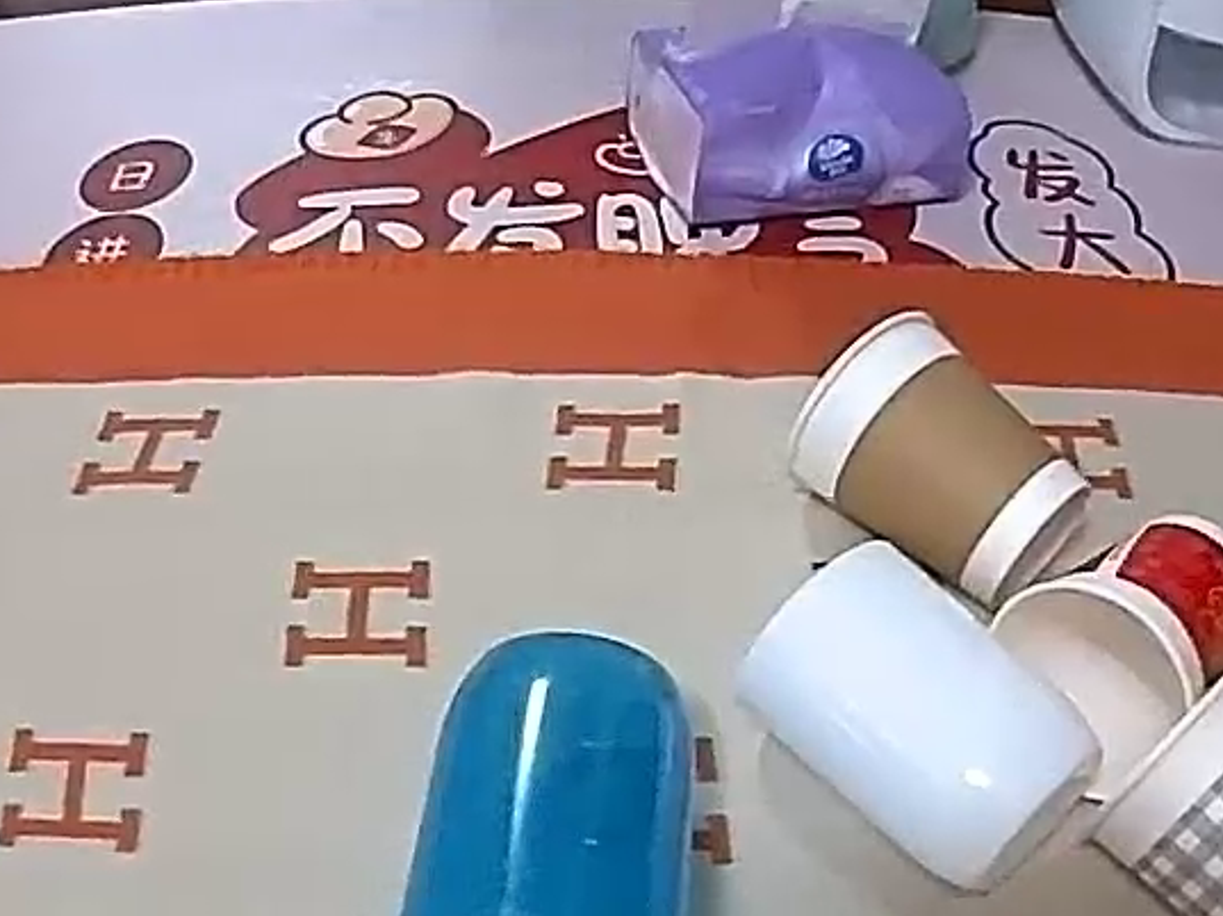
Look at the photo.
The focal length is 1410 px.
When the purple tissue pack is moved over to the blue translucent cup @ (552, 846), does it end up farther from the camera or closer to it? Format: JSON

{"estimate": "closer"}

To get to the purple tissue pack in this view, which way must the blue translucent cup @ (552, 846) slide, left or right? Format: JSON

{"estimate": "right"}

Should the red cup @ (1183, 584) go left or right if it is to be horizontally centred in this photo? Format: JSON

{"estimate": "left"}

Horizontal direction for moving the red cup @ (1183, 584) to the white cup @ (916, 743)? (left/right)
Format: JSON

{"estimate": "left"}

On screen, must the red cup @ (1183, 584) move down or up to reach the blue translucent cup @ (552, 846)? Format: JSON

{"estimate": "down"}

